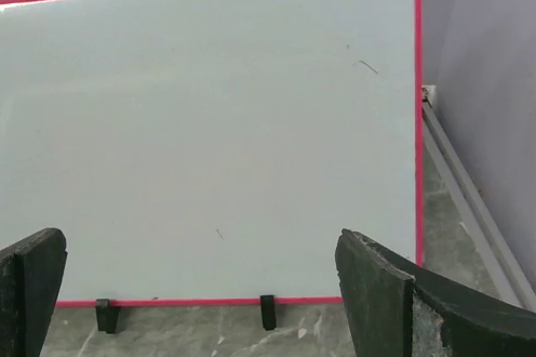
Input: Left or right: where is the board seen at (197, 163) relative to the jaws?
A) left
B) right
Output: A
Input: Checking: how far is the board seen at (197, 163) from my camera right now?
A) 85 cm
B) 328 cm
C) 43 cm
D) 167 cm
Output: C
